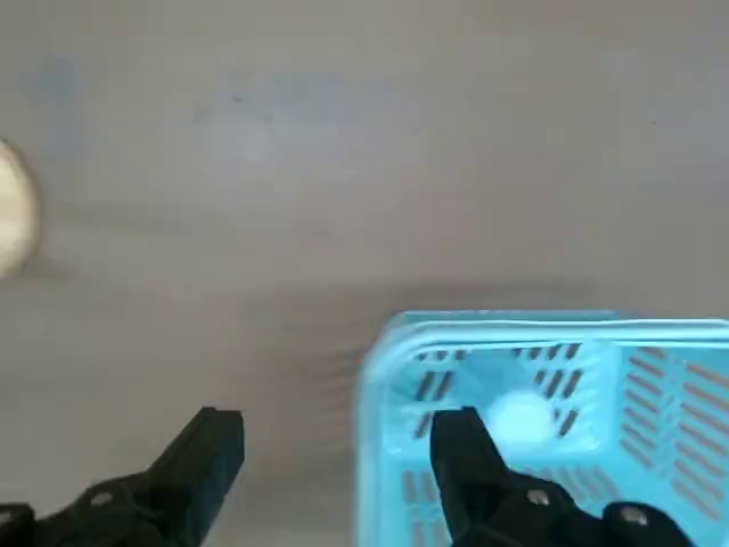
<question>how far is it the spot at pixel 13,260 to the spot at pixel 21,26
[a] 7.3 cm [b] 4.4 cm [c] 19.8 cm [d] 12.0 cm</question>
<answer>[c]</answer>
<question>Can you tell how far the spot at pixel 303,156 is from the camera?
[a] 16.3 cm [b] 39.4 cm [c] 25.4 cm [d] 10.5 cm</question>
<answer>[b]</answer>
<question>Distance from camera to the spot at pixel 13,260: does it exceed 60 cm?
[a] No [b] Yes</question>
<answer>[a]</answer>
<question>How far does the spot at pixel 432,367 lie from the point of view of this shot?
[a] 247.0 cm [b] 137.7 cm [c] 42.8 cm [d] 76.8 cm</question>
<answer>[c]</answer>
